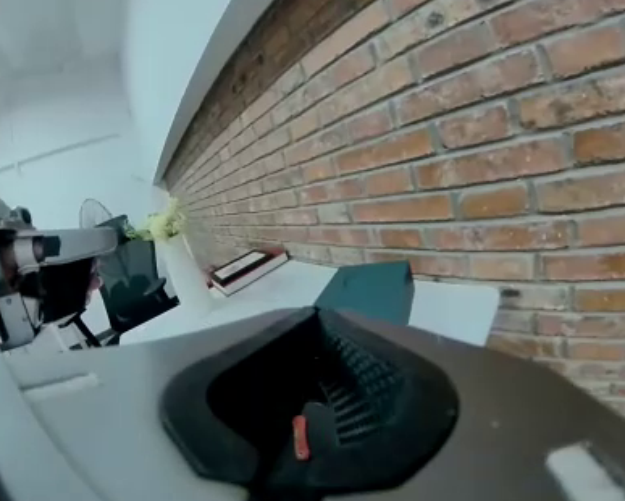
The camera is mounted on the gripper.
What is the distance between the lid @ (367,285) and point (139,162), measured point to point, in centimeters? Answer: 301.3 cm
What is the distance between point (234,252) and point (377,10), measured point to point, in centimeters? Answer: 130.4 cm
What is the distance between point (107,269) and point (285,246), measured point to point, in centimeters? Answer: 136.5 cm
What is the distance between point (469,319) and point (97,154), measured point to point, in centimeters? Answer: 332.4 cm
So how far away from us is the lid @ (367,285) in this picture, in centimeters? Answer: 42.9 cm
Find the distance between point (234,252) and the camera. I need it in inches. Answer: 54.3 in
